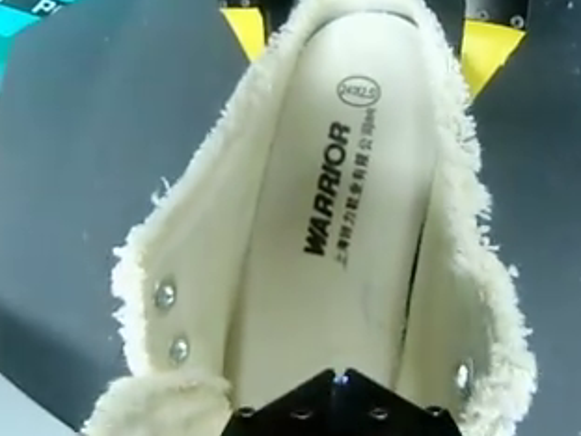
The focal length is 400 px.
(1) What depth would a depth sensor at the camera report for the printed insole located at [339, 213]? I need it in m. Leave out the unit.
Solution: 0.142
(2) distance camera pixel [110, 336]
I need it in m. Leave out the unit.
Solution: 0.226
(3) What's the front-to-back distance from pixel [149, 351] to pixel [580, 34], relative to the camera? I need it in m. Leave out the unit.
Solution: 0.036
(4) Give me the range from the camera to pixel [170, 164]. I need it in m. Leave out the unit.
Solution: 0.209
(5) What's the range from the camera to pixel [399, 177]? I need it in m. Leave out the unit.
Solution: 0.135
